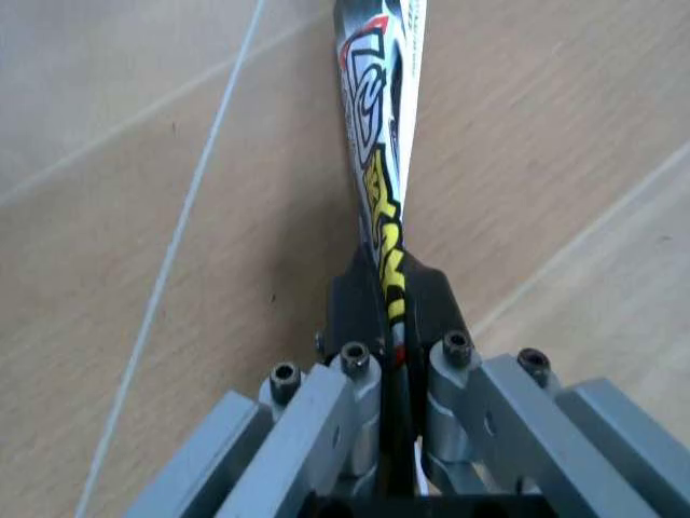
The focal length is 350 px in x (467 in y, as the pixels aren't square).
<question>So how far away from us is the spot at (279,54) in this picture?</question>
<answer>I'd say 17.5 centimetres.</answer>
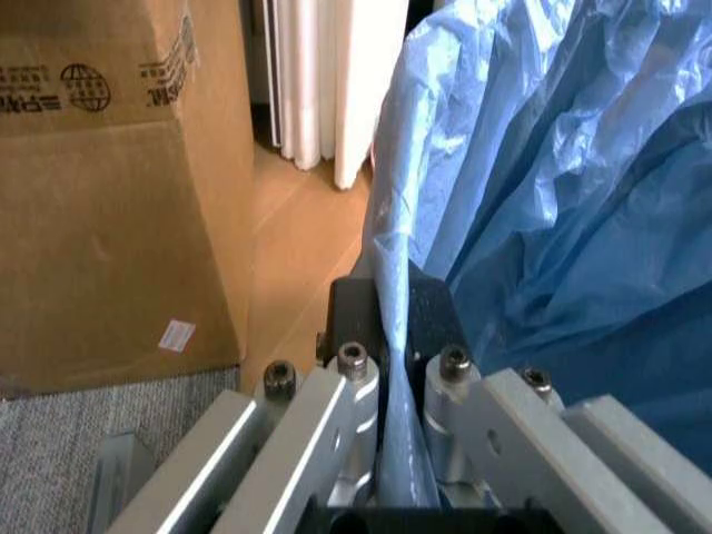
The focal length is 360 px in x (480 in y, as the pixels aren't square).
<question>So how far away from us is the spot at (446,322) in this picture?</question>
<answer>I'd say 10.7 centimetres.</answer>
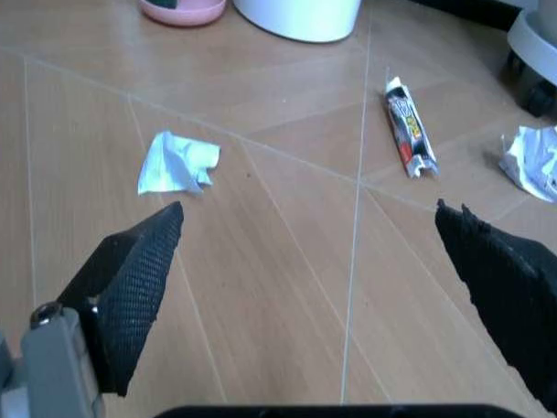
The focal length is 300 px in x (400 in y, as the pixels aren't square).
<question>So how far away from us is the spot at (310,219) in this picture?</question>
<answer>I'd say 41.4 centimetres.</answer>
